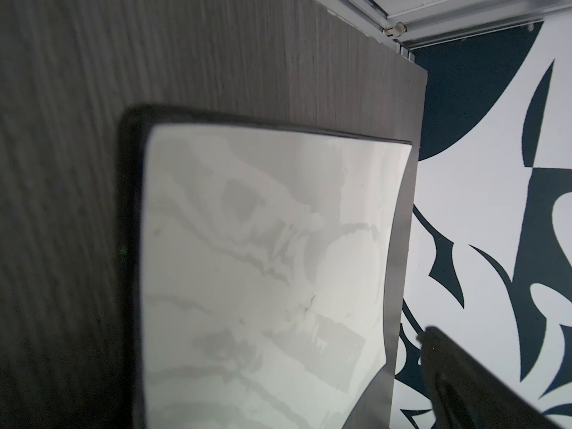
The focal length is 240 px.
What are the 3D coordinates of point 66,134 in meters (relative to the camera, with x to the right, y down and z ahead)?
(-0.058, -0.020, 0.067)

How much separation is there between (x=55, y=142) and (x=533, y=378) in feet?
1.70

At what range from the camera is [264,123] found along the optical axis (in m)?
0.11

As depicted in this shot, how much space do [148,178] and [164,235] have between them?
1.9 centimetres

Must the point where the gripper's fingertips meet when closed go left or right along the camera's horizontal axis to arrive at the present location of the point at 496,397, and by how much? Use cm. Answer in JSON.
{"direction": "right", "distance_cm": 4.7}

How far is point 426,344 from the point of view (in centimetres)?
9.3

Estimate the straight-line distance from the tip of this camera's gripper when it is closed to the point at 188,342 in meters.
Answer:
0.04

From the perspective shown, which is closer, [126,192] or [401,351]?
[126,192]

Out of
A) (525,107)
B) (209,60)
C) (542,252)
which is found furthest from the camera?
(542,252)

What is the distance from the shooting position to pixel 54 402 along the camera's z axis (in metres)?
0.08

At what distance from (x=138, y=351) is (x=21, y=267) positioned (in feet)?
0.14

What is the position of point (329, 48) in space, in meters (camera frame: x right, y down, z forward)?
(0.026, -0.092, 0.137)

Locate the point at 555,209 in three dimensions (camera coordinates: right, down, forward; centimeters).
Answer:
(31.0, -0.5, 25.2)

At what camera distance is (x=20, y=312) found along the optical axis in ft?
0.22

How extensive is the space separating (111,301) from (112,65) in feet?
0.22

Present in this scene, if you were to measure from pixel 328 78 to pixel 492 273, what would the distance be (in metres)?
0.34

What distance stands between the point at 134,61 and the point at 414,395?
1.911 ft

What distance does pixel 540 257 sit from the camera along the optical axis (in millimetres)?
272

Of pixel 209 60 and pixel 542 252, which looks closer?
pixel 209 60

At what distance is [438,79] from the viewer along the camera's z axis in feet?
0.97

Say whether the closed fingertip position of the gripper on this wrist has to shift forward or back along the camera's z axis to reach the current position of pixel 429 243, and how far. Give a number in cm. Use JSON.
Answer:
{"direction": "forward", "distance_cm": 25.8}

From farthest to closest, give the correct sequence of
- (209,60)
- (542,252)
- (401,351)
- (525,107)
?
(401,351), (542,252), (525,107), (209,60)

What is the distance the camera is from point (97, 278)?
0.08 metres

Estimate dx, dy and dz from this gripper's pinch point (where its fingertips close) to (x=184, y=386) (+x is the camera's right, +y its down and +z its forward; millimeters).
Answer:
(-45, 15, 3)

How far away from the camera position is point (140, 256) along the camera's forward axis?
8.3 cm

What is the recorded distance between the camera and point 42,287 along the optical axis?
0.07 m

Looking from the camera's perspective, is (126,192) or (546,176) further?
(546,176)
